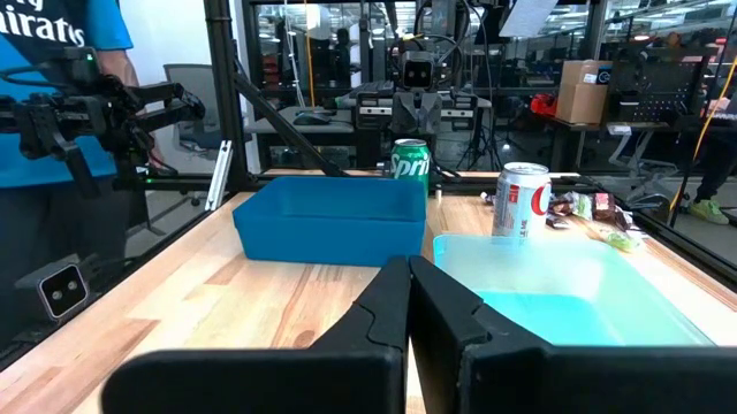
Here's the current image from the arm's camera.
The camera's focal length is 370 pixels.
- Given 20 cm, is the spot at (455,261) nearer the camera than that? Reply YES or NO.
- NO.
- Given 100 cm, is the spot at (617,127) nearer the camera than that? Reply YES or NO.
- NO.
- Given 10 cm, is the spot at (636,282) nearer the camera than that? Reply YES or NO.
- NO.
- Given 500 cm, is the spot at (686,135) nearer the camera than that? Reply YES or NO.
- YES.
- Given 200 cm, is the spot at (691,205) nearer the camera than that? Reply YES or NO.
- NO.
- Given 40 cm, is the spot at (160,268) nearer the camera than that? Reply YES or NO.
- NO.
